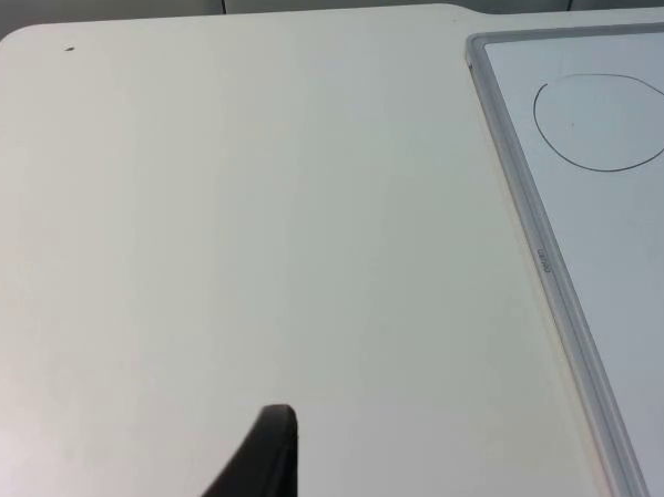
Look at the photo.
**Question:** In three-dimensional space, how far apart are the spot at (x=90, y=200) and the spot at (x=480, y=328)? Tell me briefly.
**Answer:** Straight line: 32.8 cm.

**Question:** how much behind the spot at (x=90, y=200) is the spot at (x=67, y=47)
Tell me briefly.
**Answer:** My estimate is 15.8 cm.

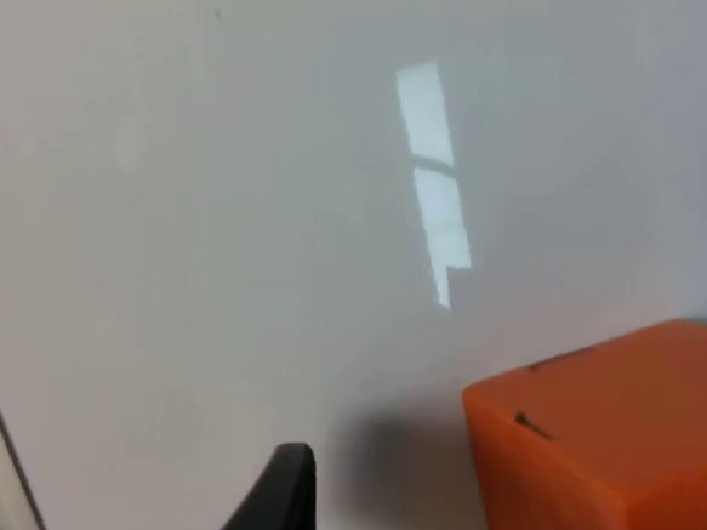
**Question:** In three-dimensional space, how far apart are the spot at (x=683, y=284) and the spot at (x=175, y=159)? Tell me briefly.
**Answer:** Straight line: 11.4 cm.

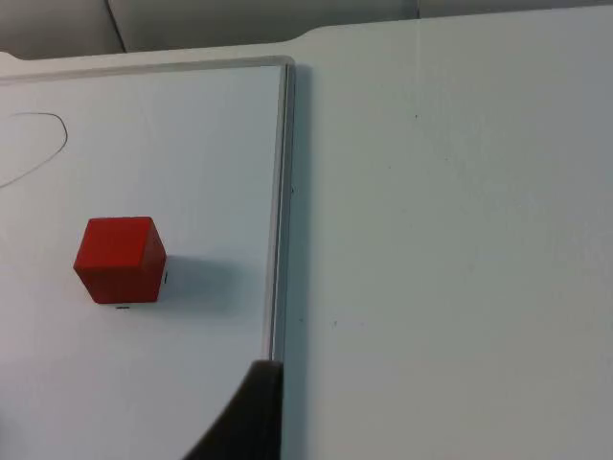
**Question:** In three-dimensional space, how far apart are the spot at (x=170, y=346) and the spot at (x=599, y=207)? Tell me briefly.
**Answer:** Straight line: 37.0 cm.

